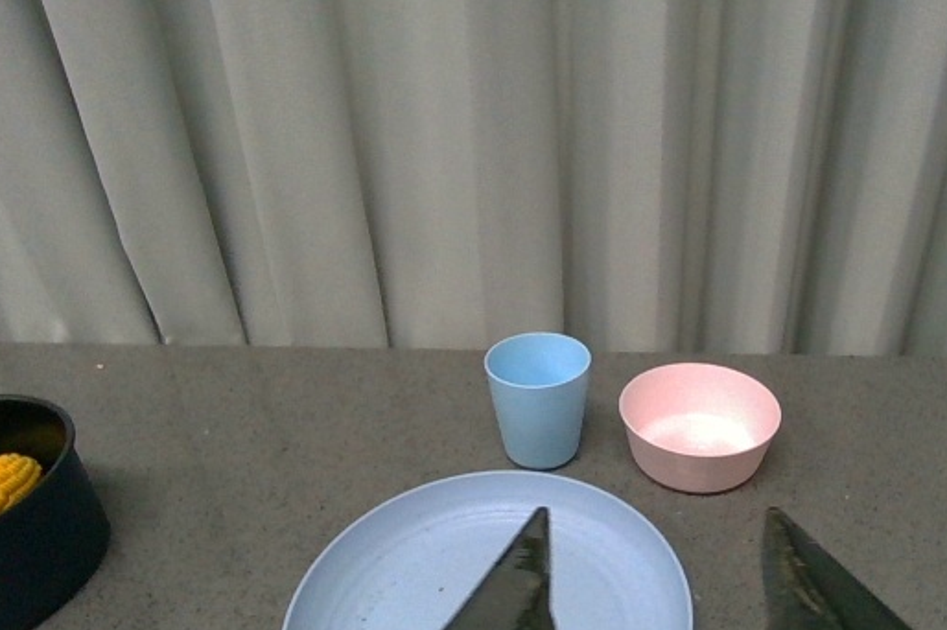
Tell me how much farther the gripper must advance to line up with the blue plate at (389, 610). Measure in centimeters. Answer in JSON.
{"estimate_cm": 22.8}

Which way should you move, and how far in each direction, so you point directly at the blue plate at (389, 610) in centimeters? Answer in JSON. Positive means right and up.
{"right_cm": -12.3, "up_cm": -27.9}

